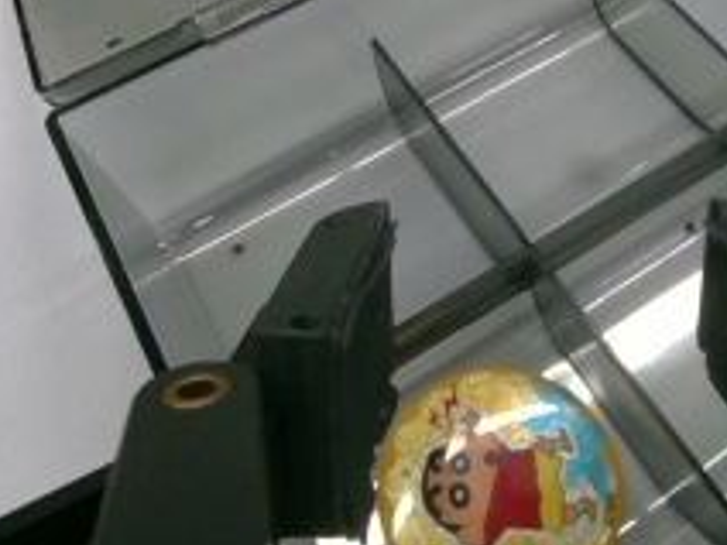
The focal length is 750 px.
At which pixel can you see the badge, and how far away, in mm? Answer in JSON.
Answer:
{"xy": [502, 491], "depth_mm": 132}

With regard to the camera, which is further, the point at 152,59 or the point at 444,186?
the point at 444,186

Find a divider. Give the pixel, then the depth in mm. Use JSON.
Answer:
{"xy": [457, 173], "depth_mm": 146}

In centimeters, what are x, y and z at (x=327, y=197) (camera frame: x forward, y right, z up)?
(17.0, -0.7, 1.7)

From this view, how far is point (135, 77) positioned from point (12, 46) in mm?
88

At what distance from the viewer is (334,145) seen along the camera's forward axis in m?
0.17

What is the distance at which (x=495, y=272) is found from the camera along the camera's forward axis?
0.13 metres

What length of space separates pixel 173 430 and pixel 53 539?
14 millimetres

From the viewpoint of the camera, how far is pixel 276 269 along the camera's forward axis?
0.17m

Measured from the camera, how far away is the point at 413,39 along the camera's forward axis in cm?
16.5

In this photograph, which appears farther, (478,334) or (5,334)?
(5,334)

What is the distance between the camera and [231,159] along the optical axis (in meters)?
0.17

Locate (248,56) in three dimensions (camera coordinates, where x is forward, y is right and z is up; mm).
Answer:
(148, -22, 43)

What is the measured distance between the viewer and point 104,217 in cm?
12.9

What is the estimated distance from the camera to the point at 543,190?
0.530ft

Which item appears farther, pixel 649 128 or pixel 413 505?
pixel 649 128

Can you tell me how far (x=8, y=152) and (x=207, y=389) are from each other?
0.15m

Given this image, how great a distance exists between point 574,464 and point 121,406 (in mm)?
91

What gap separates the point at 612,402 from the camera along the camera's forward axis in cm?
13.3
